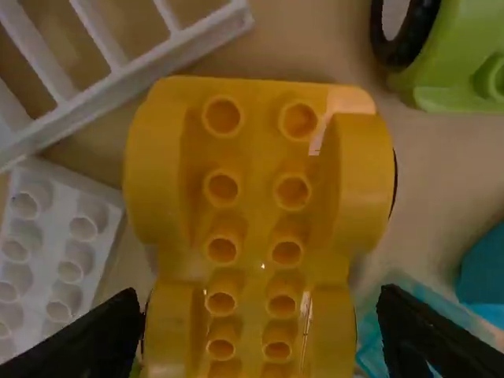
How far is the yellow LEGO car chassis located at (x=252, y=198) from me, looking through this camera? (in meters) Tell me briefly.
Somewhere near 0.075 metres.
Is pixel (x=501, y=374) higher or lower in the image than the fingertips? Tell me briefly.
In the image, pixel (x=501, y=374) appears lower than the fingertips.
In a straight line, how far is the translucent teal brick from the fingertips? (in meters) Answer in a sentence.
The fingertips are 0.052 metres from the translucent teal brick.
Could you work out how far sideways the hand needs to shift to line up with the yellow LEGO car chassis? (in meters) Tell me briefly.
Just about 0.002 metres left.
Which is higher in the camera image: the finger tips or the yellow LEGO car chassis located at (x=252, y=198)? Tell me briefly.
In the camera image, the yellow LEGO car chassis located at (x=252, y=198) appears higher than the finger tips.
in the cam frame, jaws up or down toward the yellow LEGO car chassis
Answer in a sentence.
Move up in the image.
